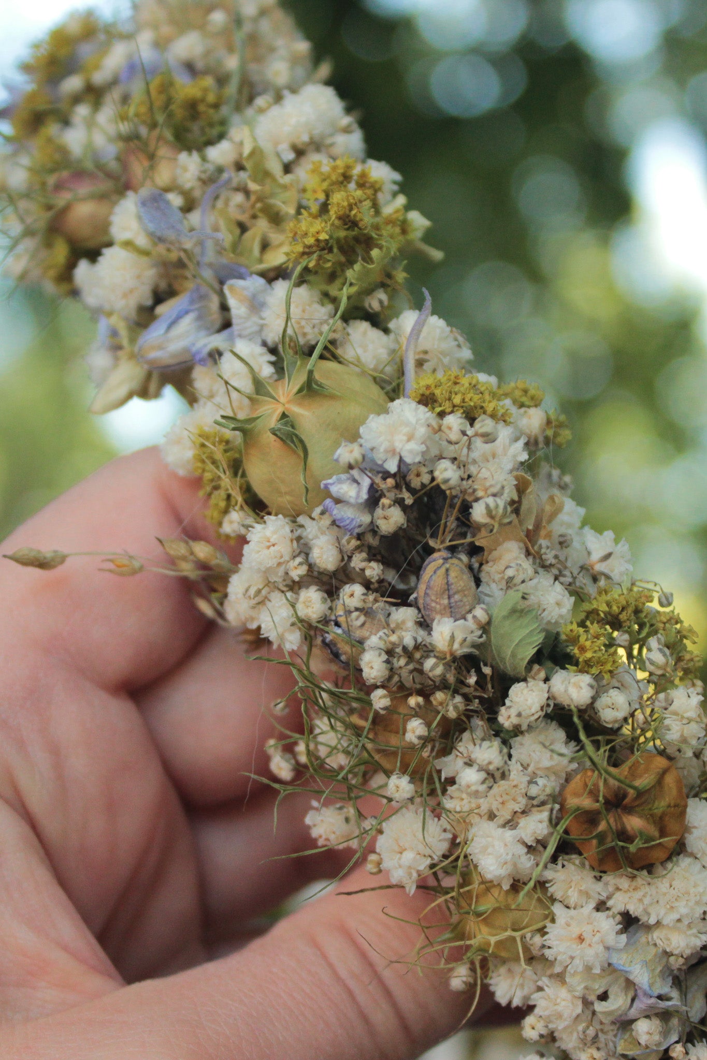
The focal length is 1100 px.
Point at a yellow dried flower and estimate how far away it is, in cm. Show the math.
Pixel: (347, 229)
Edge pixels: (328, 163), (365, 292)
Size in pixels = sqrt((365 - 328)^2 + (292 - 163)^2) = 134 px
True size: about 1.9 cm
Depth = focal length * true size / size in pixels = 1100 * 1.9 / 134 = 15.6 cm
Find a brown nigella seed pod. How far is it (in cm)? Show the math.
Pixel: (626, 813)
Edge pixels: (571, 835), (684, 790)
Size in pixels = sqrt((684 - 571)^2 + (835 - 790)^2) = 122 px
True size: about 1.5 cm
Depth = focal length * true size / size in pixels = 1100 * 1.5 / 122 = 13.5 cm
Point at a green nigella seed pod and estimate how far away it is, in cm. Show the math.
Pixel: (302, 431)
Edge pixels: (258, 495), (347, 366)
Size in pixels = sqrt((347 - 258)^2 + (495 - 366)^2) = 157 px
True size: about 2.1 cm
Depth = focal length * true size / size in pixels = 1100 * 2.1 / 157 = 14.7 cm
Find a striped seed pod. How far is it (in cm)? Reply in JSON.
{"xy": [445, 587], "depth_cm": 14.0}
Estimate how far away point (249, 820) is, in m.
0.197
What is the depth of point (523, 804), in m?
0.140
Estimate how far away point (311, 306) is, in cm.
16.0
